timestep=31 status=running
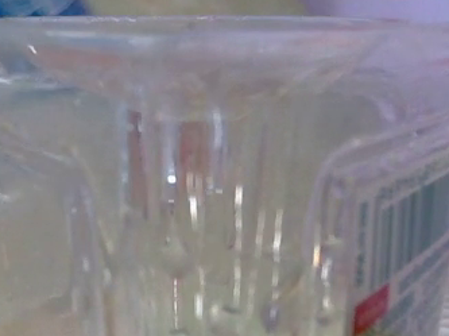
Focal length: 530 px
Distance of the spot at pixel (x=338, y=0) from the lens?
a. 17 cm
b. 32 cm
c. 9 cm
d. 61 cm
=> d
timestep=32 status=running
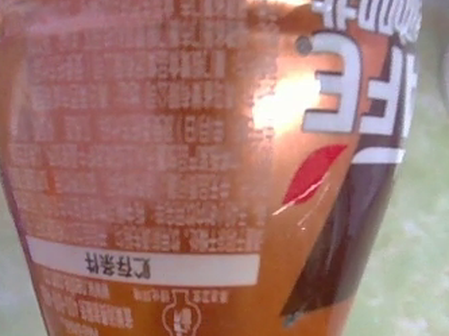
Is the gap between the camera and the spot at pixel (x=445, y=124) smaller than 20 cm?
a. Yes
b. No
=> b
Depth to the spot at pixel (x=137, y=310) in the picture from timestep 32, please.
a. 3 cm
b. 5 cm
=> b
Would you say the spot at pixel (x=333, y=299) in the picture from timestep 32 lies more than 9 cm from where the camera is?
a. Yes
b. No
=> b
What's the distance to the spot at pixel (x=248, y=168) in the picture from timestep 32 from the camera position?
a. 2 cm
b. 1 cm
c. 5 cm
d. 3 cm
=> c
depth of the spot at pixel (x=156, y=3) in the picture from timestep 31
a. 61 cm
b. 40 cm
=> b
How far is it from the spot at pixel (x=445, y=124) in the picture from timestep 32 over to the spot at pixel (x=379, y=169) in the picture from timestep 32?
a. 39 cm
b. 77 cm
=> a
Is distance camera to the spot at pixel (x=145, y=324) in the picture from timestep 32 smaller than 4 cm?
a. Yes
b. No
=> b
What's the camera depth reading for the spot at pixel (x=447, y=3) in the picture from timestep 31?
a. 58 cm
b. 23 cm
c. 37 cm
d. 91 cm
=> a
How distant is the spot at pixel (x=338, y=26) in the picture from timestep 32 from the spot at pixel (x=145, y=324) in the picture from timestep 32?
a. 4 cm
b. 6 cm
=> a
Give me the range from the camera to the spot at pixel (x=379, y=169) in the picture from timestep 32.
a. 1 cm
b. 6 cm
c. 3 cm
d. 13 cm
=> b
